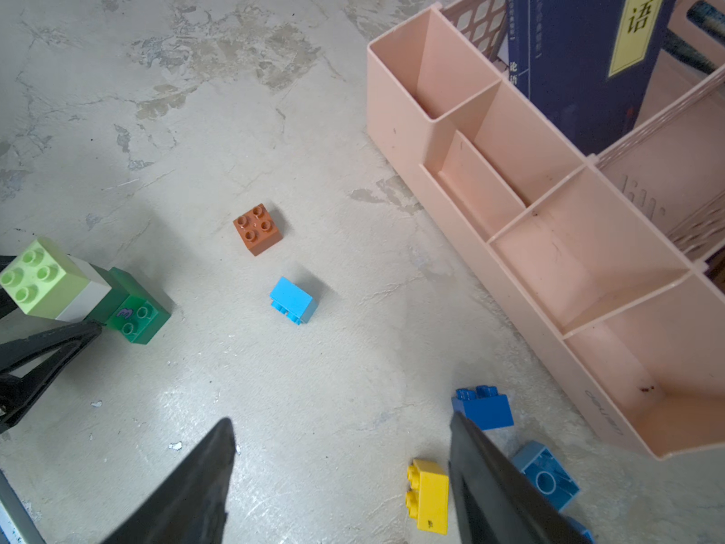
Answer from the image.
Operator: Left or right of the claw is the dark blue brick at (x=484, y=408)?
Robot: My answer: right.
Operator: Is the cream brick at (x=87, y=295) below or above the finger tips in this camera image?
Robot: In the camera image, the cream brick at (x=87, y=295) is above the finger tips.
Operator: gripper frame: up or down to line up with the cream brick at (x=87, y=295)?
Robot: In gripper coordinates, the vertical direction toward the cream brick at (x=87, y=295) is down.
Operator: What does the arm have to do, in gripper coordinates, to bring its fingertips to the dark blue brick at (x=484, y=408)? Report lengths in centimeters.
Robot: Measured from the fingertips in the gripper's frame, the dark blue brick at (x=484, y=408) lies 9.9 centimeters to the right, 9.0 centimeters down and 9.1 centimeters forward.
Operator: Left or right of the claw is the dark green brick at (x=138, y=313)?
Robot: My answer: left.
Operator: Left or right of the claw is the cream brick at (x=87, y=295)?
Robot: My answer: left.
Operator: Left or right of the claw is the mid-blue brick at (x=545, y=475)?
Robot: My answer: right.
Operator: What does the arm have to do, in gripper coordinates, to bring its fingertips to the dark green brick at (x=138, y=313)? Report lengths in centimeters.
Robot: Move the gripper 17.3 centimeters to the left, 5.7 centimeters down and 15.0 centimeters forward.
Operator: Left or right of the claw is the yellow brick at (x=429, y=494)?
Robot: My answer: right.
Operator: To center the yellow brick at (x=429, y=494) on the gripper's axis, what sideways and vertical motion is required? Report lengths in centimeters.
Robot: The in-plane displacement from the gripper axis to the yellow brick at (x=429, y=494) amounts to 5.7 centimeters to the right and 12.9 centimeters down.
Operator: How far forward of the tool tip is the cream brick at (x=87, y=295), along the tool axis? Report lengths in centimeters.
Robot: I'd say 11.8 centimeters.
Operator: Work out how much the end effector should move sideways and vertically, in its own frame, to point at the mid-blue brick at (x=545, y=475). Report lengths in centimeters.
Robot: The alignment correction needed for the mid-blue brick at (x=545, y=475) in the end effector's frame is 14.0 centimeters to the right and 12.8 centimeters down.
